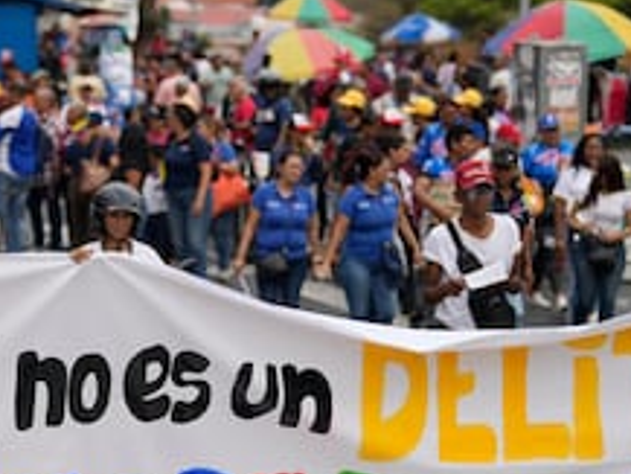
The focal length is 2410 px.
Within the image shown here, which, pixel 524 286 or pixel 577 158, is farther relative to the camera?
pixel 577 158

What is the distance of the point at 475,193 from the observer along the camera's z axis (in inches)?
470

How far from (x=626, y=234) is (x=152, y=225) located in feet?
13.0

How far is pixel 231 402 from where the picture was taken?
7831 millimetres

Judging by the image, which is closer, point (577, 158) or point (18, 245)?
point (577, 158)

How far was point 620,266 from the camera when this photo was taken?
16.4 m

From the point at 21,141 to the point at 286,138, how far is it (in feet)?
8.10

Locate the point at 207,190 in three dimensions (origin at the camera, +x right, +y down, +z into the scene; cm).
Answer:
(-81, -35, 1828)

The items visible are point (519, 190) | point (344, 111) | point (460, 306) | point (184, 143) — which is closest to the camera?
point (460, 306)

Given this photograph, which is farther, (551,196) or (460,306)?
(551,196)

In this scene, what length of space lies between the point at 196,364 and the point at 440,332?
2.80ft

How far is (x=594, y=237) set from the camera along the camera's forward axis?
53.0 ft

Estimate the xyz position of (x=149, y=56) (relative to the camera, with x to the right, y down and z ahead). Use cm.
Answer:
(-256, -279, 3725)

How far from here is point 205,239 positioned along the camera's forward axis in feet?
61.0

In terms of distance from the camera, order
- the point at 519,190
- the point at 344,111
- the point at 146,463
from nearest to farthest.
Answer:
the point at 146,463 < the point at 519,190 < the point at 344,111

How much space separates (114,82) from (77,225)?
11322 millimetres

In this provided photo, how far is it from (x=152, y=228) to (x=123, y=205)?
31.6 feet

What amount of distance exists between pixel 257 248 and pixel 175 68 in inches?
673

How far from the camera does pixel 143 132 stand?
63.8ft

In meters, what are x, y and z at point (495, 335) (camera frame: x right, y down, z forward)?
(0.60, 0.33, 8.07)

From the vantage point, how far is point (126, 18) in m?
67.5

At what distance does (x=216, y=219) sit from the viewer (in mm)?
19997

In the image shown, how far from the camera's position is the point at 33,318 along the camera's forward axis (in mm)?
7688
